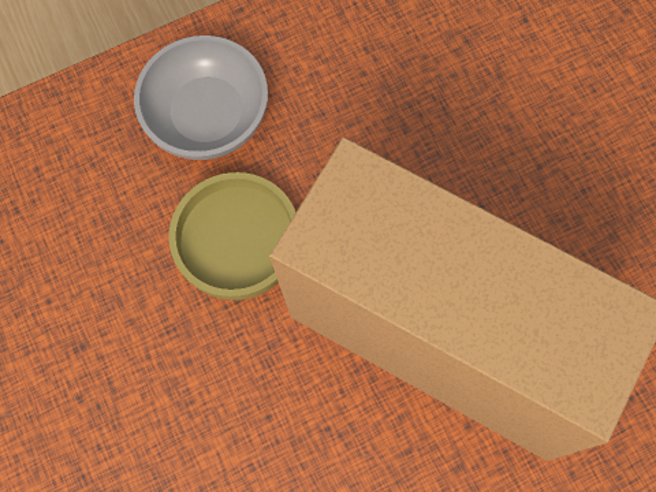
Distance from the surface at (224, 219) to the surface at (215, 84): 0.094 metres
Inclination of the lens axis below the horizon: 73°
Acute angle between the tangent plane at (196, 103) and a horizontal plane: 0°
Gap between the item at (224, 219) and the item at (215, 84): 0.011 metres
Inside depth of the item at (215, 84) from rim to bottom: 0.020 metres
